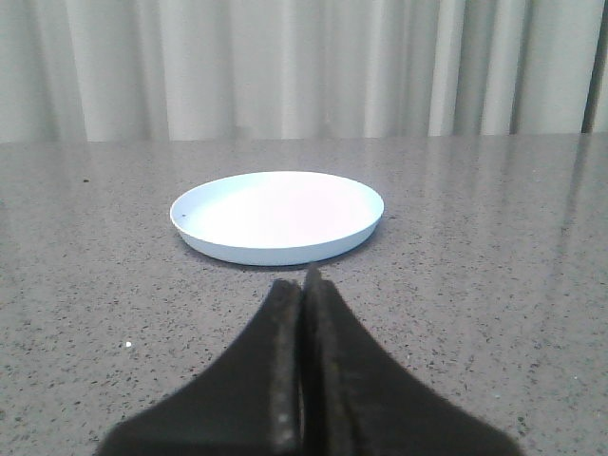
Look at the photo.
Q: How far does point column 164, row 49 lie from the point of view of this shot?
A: 0.696 m
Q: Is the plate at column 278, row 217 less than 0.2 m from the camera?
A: No
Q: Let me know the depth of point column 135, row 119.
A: 0.752 m
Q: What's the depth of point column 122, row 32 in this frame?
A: 0.702 m
